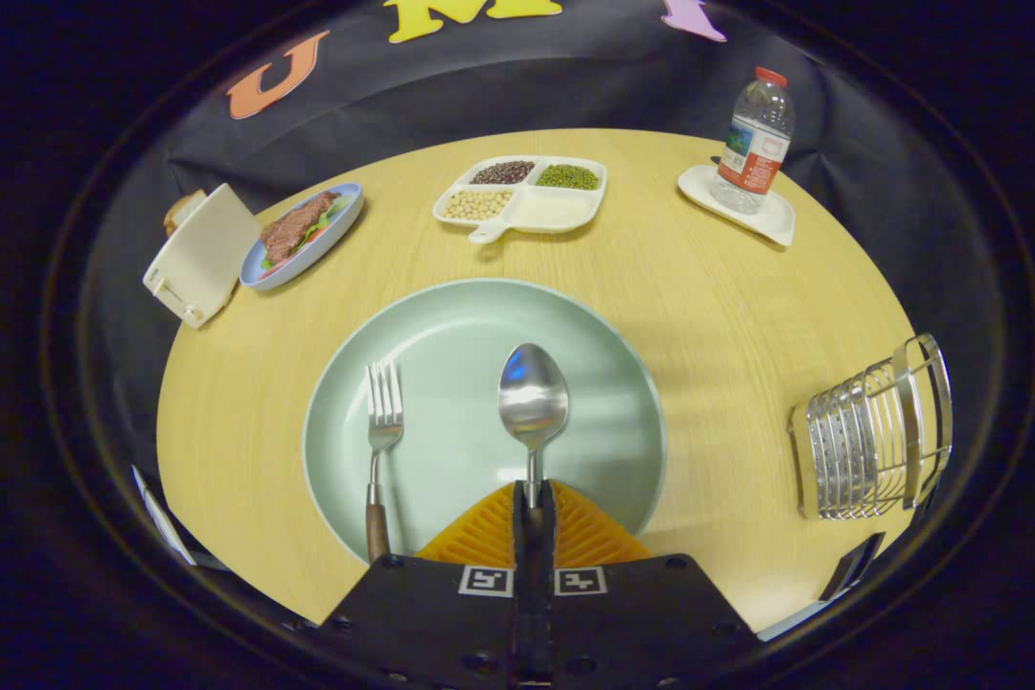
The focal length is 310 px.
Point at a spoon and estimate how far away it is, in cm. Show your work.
Position in the image: (533, 398)
Edges: (505, 428), (569, 405)
Apparent size = sqrt((569 - 505)**2 + (428 - 405)**2) = 68 px
Physical size ~ 3.7 cm
Depth = focal length * physical size / apparent size = 310 * 3.7 / 68 = 16.9 cm
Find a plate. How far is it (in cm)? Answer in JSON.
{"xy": [459, 317], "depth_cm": 20.1}
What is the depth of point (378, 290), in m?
0.23
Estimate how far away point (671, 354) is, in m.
0.19
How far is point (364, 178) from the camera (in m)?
0.39
